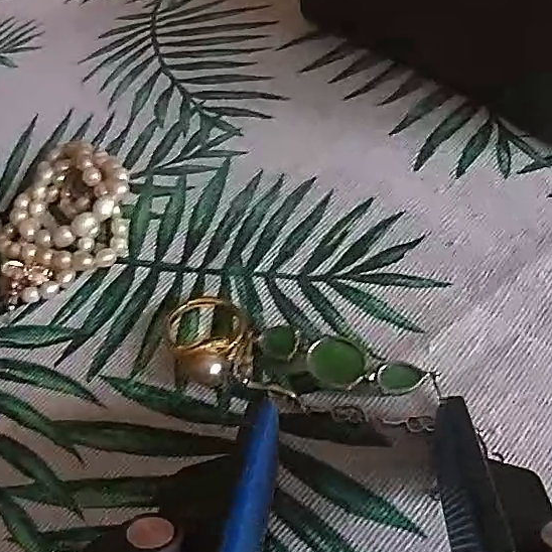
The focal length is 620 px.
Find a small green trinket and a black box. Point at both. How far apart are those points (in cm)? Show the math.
Small green trinket: at (334, 359), depth ≈ 13.6 cm
Black box: at (541, 45), depth ≈ 16.0 cm
Gap in the image plane ≈ 9.9 cm
Depth gap = 16.0 - 13.6 = 2.4 cm
Total distance = sqrt(gap in the image plane^2 + depth gap^2) = sqrt(9.9^2 + 2.4^2) = 10.2 cm
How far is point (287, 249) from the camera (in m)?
0.161
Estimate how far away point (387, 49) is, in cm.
20.8
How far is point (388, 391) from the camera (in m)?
0.135
